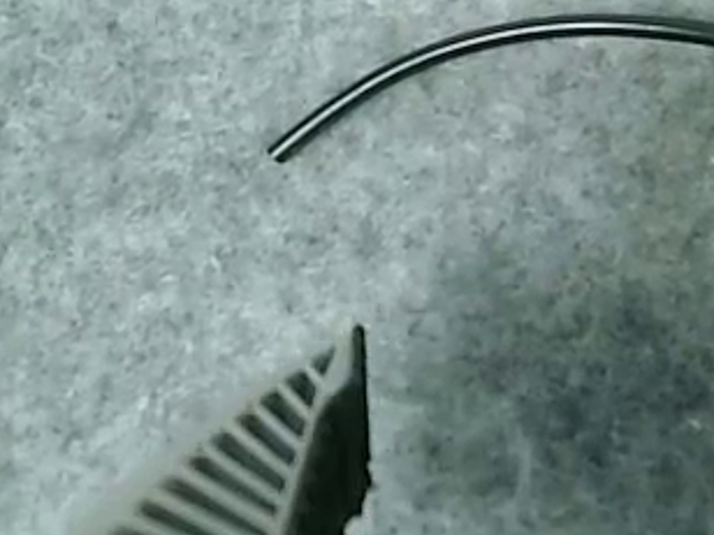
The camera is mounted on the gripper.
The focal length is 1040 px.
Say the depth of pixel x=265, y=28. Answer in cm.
approximately 16.9 cm

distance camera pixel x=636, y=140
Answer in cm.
approximately 15.2 cm

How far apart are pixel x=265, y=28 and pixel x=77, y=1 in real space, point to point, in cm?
approximately 3.3 cm

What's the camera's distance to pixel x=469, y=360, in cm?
approximately 15.1 cm

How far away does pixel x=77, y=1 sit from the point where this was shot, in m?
approximately 0.177 m

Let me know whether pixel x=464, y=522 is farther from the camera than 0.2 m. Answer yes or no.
no

